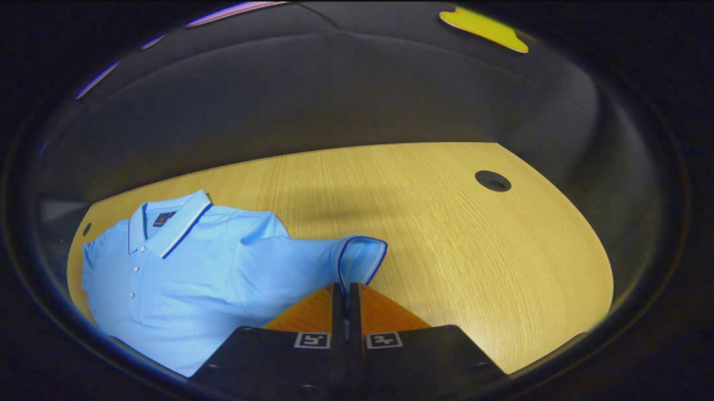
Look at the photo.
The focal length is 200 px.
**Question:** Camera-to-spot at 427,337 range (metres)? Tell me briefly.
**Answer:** Roughly 0.060 m from the viewpoint.

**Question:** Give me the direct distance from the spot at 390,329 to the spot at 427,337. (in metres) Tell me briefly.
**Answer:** 0.021 m

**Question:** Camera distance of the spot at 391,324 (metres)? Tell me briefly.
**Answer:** Approximately 0.080 m.

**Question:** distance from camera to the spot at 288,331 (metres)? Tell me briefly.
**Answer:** Close to 0.070 m.

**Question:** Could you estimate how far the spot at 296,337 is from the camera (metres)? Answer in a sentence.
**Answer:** It's roughly 0.062 m from the lens.

